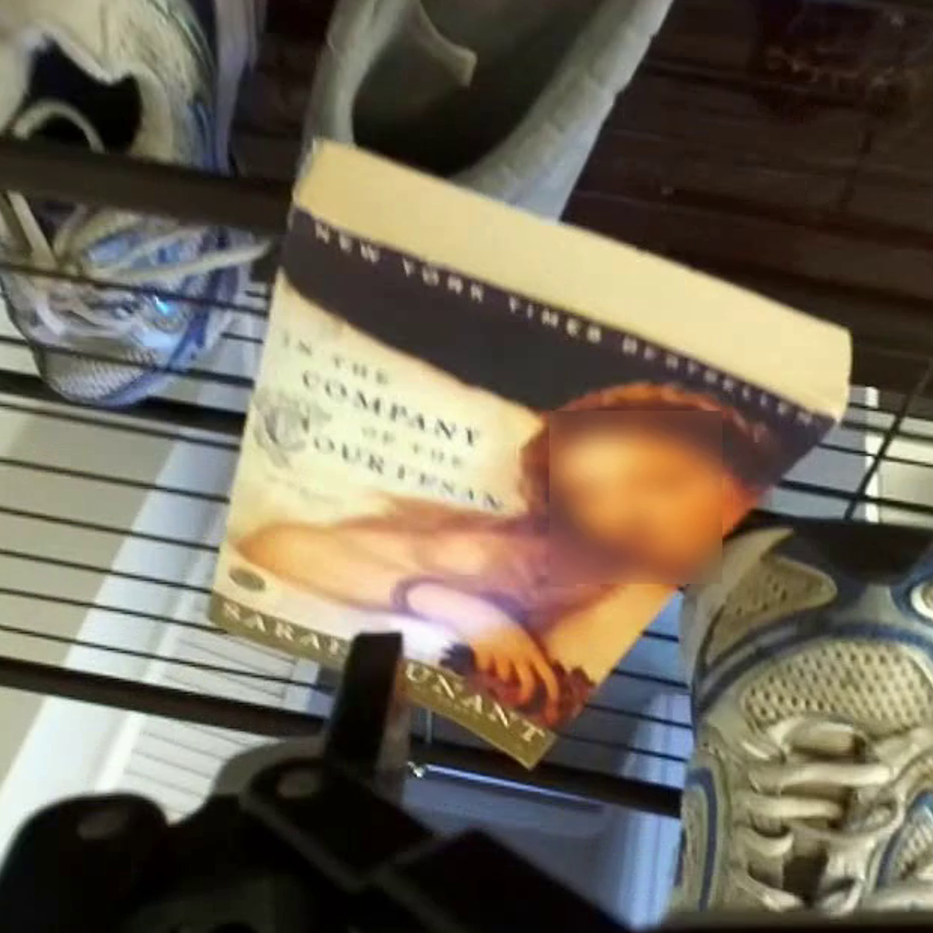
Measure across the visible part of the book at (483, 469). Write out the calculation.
True size ≈ 12.9 cm
Opposite edges: (254, 383), (714, 557)
Size in pixels = √((714 - 254)² + (557 - 383)²) = 492 px
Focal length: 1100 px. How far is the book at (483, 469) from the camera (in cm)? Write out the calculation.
Depth = focal length · true size / size in pixels = 1100 · 12.9 / 492 = 28.8 cm
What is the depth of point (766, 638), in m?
0.339
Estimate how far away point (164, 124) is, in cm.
37.1
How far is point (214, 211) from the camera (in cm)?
26.9
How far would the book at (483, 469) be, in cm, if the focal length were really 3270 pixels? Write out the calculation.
Depth = focal length · true size / size in pixels = 3270 · 12.9 / 492 = 85.7 cm
